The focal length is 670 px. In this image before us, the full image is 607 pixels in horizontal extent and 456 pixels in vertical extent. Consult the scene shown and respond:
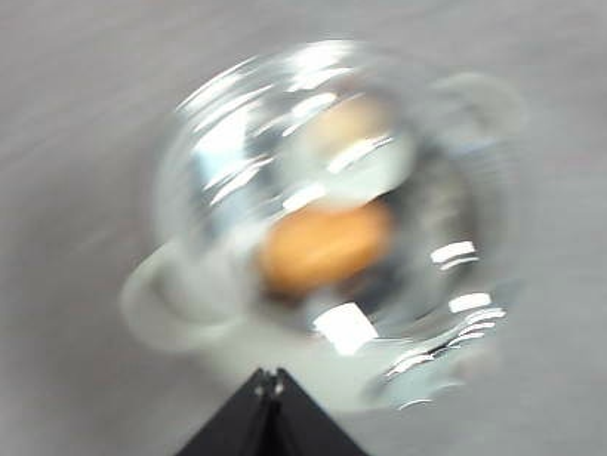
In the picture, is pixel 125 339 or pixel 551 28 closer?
pixel 125 339

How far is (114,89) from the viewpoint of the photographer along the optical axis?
0.662m

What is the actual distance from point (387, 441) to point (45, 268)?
311 millimetres

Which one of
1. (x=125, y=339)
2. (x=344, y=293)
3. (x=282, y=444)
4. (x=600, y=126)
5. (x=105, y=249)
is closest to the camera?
(x=282, y=444)

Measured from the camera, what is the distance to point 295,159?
1.368 ft

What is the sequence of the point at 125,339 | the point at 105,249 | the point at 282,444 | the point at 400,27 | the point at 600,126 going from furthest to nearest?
the point at 400,27
the point at 600,126
the point at 105,249
the point at 125,339
the point at 282,444

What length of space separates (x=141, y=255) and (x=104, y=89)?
0.195 metres

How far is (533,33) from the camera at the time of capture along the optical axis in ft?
2.378

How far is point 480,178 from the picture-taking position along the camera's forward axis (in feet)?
1.550

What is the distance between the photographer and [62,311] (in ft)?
1.755

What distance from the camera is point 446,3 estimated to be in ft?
2.441

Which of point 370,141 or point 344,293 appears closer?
point 370,141

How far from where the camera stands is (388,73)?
1.624ft

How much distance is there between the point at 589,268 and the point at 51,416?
17.66 inches

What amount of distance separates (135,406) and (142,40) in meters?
0.387

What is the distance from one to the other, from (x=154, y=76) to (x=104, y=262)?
0.214 meters

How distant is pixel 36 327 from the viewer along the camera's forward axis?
527 millimetres

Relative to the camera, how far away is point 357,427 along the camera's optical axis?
49.5 cm

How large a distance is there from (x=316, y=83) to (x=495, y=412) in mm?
277

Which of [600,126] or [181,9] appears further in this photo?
[181,9]

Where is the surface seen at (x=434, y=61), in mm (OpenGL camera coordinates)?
(132, 168, -698)

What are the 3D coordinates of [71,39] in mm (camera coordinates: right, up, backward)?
(-240, 195, -696)

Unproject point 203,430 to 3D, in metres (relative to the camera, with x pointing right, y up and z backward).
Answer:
(-0.015, -0.031, -0.101)
